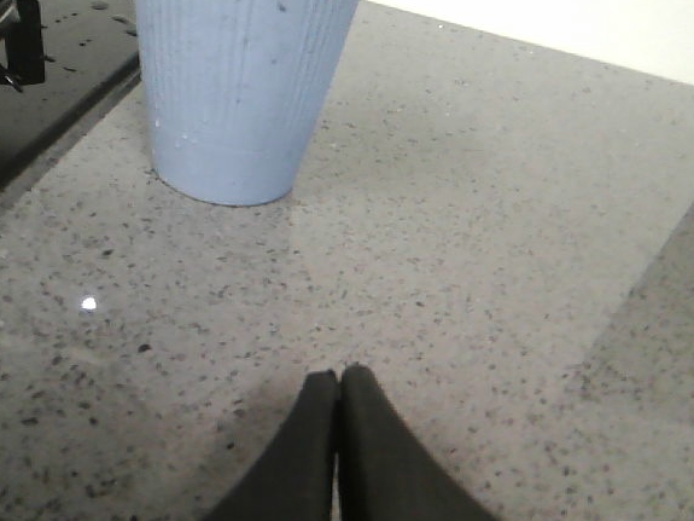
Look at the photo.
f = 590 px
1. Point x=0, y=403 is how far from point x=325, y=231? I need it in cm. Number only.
11.8
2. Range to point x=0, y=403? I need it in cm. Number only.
13.5
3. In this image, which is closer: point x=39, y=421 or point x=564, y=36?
point x=39, y=421
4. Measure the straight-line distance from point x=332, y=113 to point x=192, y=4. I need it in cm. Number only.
14.3
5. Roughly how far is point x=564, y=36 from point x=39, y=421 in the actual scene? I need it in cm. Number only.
53.4
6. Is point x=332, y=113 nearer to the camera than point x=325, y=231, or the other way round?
point x=325, y=231
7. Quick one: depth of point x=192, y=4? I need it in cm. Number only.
16.7
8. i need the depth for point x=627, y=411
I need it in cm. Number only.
18.1
